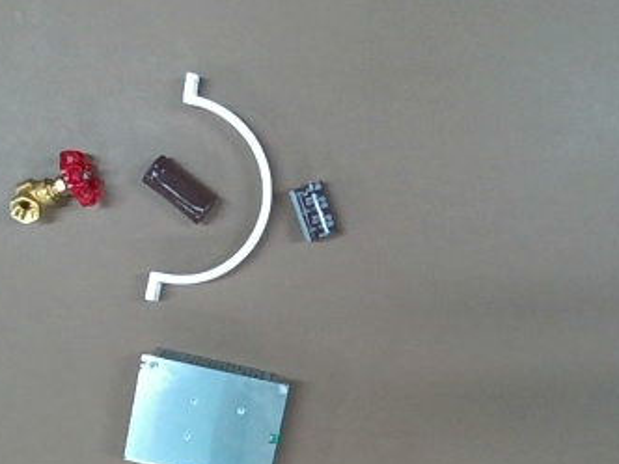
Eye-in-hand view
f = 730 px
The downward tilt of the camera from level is 87°.
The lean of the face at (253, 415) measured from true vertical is 90°.
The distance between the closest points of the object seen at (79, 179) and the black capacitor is 3.6 centimeters.
